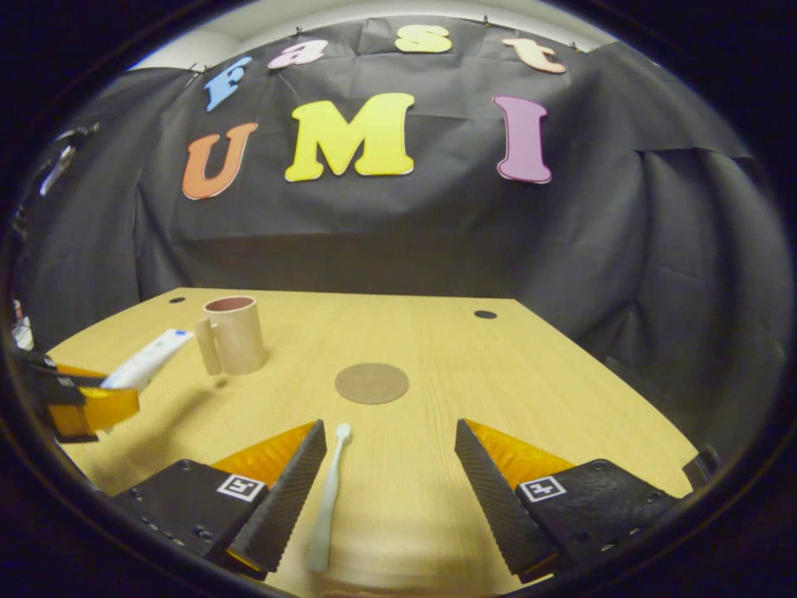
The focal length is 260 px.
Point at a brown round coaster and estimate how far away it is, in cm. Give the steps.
Pixel: (370, 383)
Edge pixels: (334, 383), (408, 383)
Span in pixels = 408 - 334 = 74 px
Actual span ≈ 9.8 cm
Distance = focal length * actual span / span in pixels = 260 * 9.8 / 74 = 34.4 cm
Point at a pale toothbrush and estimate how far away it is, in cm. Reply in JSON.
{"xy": [325, 497], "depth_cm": 15.0}
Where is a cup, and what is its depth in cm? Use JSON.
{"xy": [232, 335], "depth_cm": 29.6}
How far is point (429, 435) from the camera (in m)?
0.24
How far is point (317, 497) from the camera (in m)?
0.15
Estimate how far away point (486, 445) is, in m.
0.11
